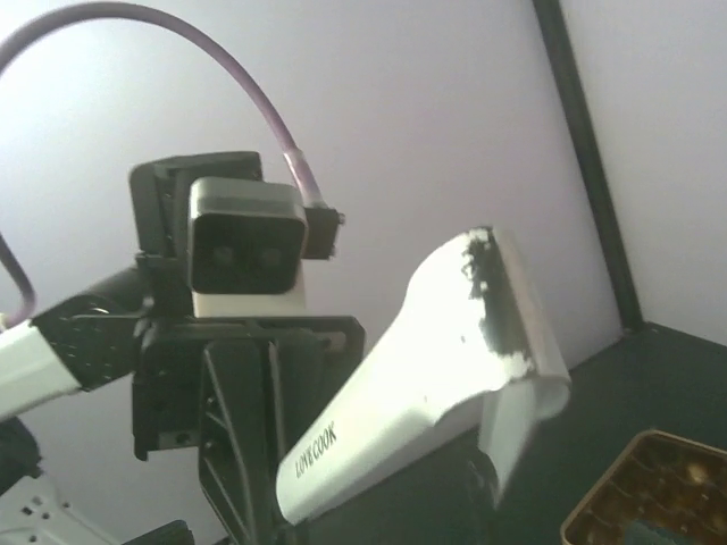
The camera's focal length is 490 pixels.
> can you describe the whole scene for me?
a black and white robot arm with a camera-like box and a purple-ish cable is on the left, and its gripper seems to be holding a white object marked "love cook" with a dark, worn-looking patch near its end. behind it are pale walls with a dark strip running down them, and there's a dark surface below. a brown tray with rounded compartments is partly visible in the bottom right corner.
> distance camera the brown tin located at (708, 500)
Answer in cm.
44.4
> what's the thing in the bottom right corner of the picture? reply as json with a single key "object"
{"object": "brown tray with rounded compartments"}
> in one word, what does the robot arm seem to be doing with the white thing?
holding
> The spot at (702, 174) or the spot at (628, 169): which one is nearer the camera?
spot at (702, 174)
